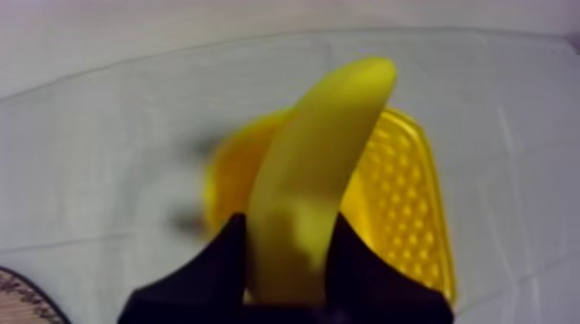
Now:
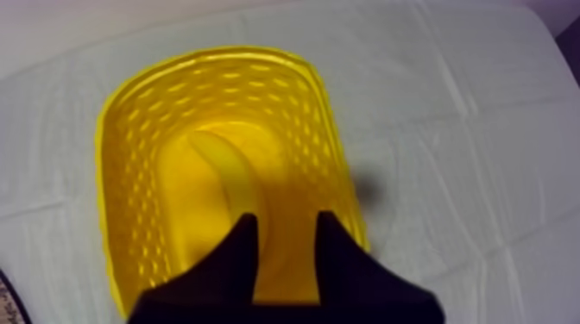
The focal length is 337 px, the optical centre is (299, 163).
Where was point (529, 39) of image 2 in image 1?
[567, 74]
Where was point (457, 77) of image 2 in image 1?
[508, 115]
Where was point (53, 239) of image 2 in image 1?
[119, 272]
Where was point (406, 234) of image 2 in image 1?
[462, 264]
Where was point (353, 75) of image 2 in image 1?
[424, 112]
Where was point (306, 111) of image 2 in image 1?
[403, 163]
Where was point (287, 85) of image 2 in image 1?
[387, 136]
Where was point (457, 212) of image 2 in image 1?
[501, 243]
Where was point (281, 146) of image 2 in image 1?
[364, 185]
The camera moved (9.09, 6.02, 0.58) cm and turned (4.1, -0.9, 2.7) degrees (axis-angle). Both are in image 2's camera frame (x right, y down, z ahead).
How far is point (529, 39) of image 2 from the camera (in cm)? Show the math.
Same point in image 1: (567, 74)
Lens distortion: too large to triangulate
Depth ≈ 44.6 cm
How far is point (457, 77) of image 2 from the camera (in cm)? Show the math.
Same point in image 1: (508, 115)
Lens distortion: too large to triangulate
Depth ≈ 39.6 cm
